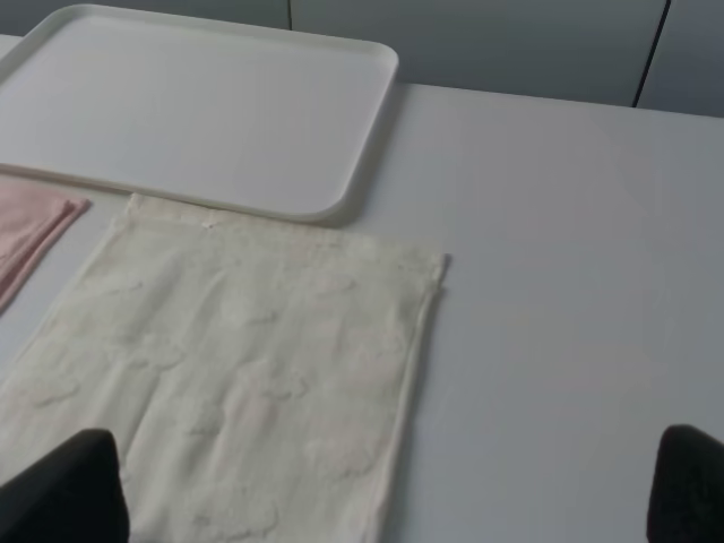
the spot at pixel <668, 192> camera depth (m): 0.545
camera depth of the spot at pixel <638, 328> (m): 0.455
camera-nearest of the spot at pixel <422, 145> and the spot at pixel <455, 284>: spot at pixel <455, 284>
